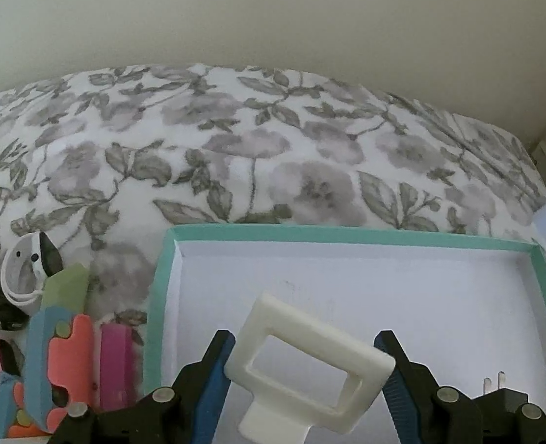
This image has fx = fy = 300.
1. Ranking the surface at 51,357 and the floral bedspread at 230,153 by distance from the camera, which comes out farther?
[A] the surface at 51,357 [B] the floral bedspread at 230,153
B
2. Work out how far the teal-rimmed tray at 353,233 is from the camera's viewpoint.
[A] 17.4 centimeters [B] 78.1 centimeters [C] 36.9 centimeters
A
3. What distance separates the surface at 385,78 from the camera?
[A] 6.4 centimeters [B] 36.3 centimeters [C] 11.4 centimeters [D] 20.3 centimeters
B
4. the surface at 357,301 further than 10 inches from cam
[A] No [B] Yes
A
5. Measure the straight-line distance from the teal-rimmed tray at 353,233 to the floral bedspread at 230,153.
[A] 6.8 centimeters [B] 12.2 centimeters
B
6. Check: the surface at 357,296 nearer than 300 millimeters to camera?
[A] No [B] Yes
B
